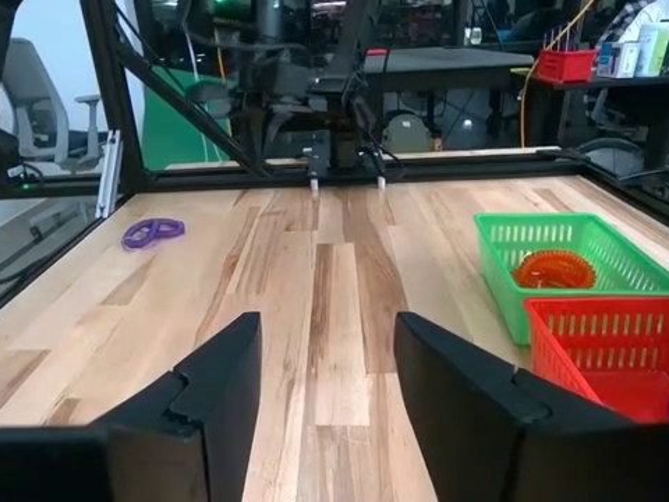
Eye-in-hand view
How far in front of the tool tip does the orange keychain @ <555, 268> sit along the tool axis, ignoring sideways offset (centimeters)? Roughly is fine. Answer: 27cm
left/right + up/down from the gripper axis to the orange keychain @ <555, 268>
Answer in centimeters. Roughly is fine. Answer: Right 22cm / down 9cm
